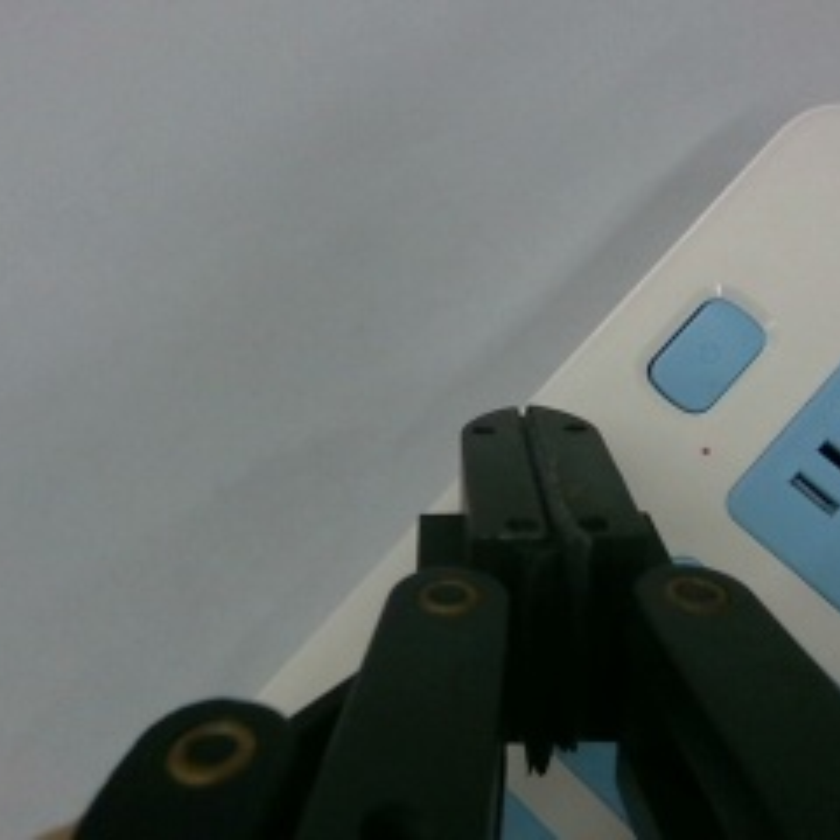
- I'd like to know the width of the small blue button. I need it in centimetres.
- Just about 1.1 centimeters.
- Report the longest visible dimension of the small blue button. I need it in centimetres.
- Estimated 1.8 centimeters.
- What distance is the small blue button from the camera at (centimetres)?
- Maybe 11.8 centimeters.
